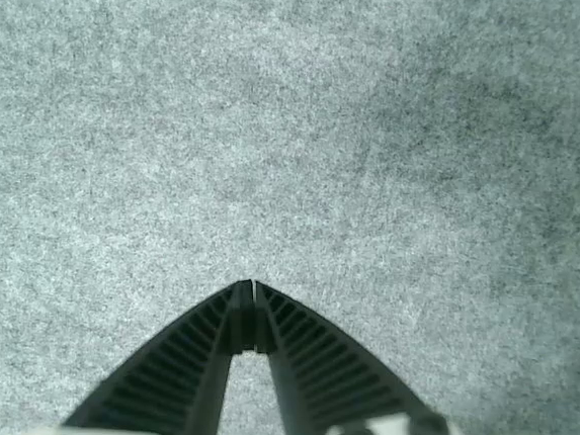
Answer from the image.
[request] Determine whether the point at 138,32 is positioned farther from the camera than the point at 64,416.
[reply] no
[request] Depth to the point at 436,195, please. Measure in cm.
[reply] About 23.5 cm from the camera.
[request] What's the depth of the point at 454,184 in this frame? Measure in cm.
[reply] Somewhere near 23.3 cm.
[request] Looking at this photo, what's the depth of the point at 554,172? Measure in cm.
[reply] Looks like 23.0 cm.
[request] Can you tell how far the point at 3,333 is from the camera? Measure in cm.
[reply] 26.2 cm from the camera.
[request] How much distance separates the camera from the point at 190,197? Measure in cm.
[reply] The camera is 24.2 cm from the point at 190,197.
[request] What is the true 3D distance from the point at 436,195 to the point at 3,333? Measure in cm.
[reply] approx 25.4 cm
